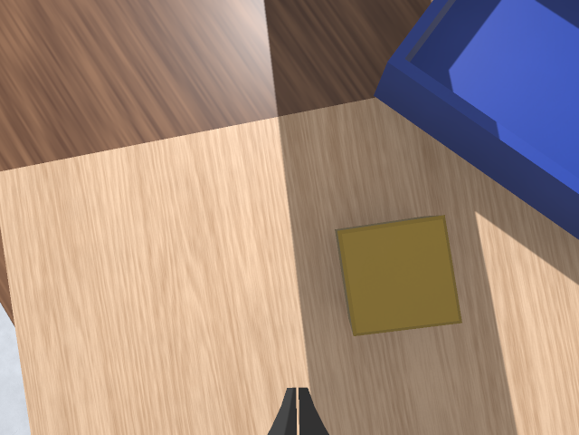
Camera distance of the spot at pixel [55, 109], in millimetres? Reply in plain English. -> It's roughly 180 mm from the lens.
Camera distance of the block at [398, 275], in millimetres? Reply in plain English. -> It's roughly 135 mm from the lens.
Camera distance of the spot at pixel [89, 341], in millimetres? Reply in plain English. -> It's roughly 177 mm from the lens.
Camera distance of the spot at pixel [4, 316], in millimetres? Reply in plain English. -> It's roughly 1025 mm from the lens.
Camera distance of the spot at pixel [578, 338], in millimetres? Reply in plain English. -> It's roughly 157 mm from the lens.
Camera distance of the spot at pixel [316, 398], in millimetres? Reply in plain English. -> It's roughly 167 mm from the lens.
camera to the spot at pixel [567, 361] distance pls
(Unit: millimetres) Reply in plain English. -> About 157 mm.
